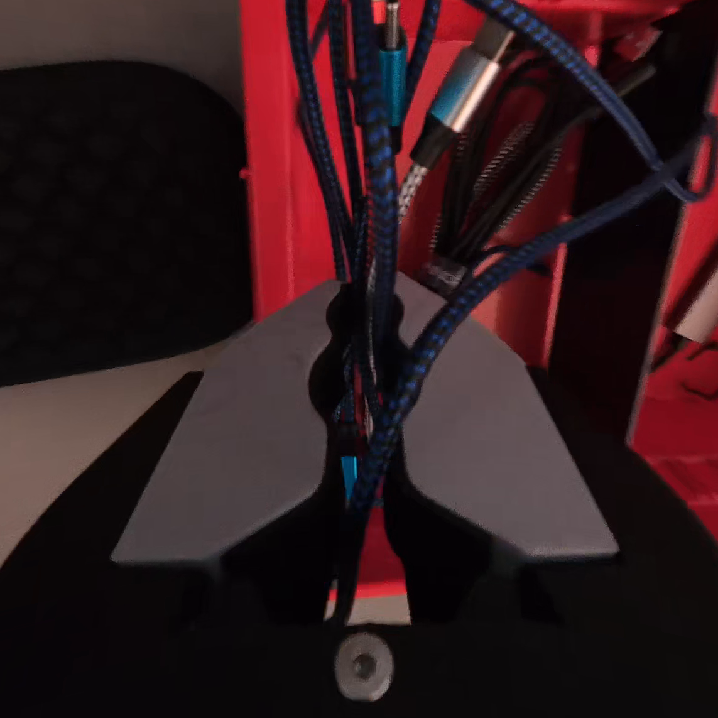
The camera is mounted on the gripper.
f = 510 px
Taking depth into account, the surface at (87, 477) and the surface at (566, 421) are three inches apart.
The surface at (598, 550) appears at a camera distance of three inches.
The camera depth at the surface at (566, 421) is three inches.
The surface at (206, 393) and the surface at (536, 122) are seven inches apart.
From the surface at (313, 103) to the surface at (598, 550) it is four inches.
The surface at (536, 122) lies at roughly eight inches from the camera.
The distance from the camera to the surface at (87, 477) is three inches.
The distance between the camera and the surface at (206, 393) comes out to four inches.
